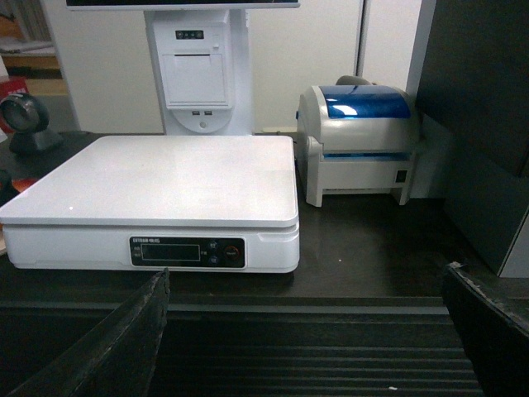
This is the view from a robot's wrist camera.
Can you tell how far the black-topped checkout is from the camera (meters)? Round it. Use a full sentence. The distance from the camera to the black-topped checkout is 0.40 metres.
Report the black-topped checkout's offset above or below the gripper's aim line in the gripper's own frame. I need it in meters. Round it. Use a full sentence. Aligning the fingers with the black-topped checkout, as seen in the wrist camera, takes a vertical move of 0.26 metres down.
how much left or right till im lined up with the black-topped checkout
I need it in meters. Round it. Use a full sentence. Relative to the jaws, the side-to-side position of the black-topped checkout is 0.09 metres to the right.
